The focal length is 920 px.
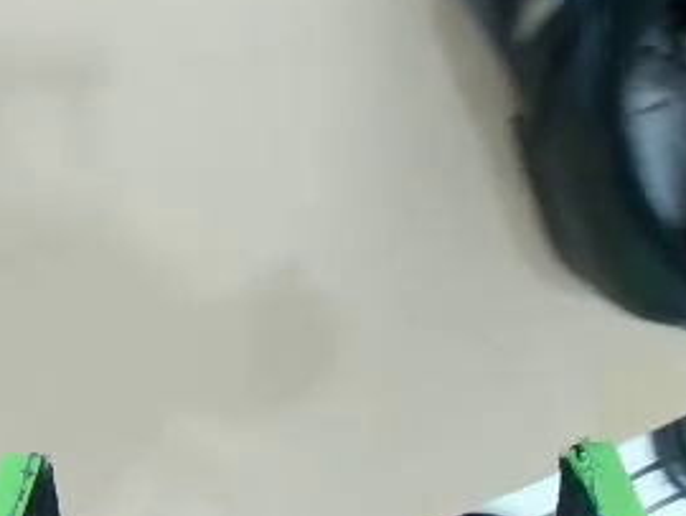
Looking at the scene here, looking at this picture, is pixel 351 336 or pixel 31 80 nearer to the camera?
pixel 31 80

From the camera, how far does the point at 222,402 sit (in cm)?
30.3

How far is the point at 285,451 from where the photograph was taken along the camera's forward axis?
312 millimetres

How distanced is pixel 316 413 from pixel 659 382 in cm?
13.8

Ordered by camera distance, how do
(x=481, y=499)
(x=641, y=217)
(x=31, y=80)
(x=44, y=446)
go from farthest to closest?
(x=481, y=499), (x=44, y=446), (x=31, y=80), (x=641, y=217)

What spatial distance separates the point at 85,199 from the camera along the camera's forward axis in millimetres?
277

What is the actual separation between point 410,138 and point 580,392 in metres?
0.119

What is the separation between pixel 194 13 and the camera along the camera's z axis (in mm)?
273

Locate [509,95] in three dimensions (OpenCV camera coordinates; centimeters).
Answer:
(5.7, -5.4, 30.4)

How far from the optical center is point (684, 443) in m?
0.524

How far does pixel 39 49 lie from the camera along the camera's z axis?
26.3 centimetres

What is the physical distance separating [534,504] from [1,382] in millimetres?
339

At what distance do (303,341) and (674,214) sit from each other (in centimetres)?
12.7

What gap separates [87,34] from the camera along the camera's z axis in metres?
0.266

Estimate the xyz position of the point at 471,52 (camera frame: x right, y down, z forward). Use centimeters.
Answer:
(4.3, -6.8, 29.7)

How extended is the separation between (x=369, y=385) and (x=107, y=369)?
0.089 metres

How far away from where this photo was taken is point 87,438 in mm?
294

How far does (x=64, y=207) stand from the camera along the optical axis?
0.905 ft

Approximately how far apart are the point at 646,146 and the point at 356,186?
0.097m

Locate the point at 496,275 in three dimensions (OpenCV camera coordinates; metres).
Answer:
(0.054, 0.006, 0.317)

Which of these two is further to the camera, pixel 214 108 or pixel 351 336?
pixel 351 336

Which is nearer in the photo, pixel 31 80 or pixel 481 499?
pixel 31 80

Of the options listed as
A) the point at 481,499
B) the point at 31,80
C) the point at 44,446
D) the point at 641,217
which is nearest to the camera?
the point at 641,217
